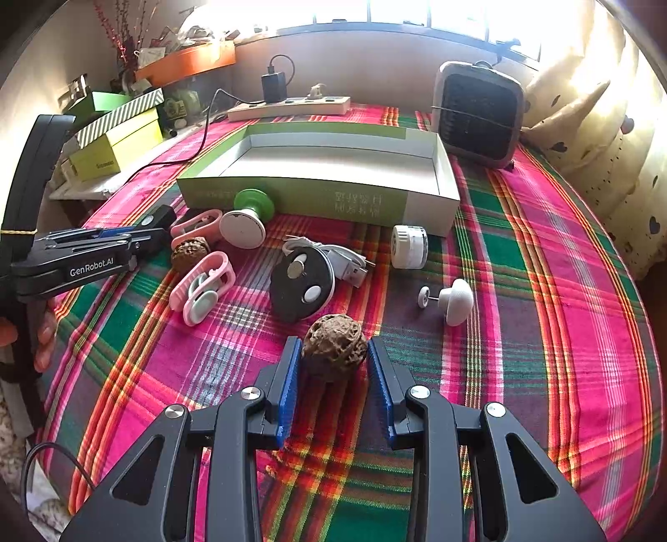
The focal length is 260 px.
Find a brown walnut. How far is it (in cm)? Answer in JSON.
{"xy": [334, 347], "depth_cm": 10.3}
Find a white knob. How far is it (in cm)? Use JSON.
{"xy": [452, 300], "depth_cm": 12.2}
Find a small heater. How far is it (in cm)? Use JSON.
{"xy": [477, 113], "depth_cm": 21.9}
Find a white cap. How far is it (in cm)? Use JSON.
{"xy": [409, 246], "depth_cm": 14.2}
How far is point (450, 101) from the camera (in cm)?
22.8
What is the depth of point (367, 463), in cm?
9.2
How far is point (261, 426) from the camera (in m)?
0.065
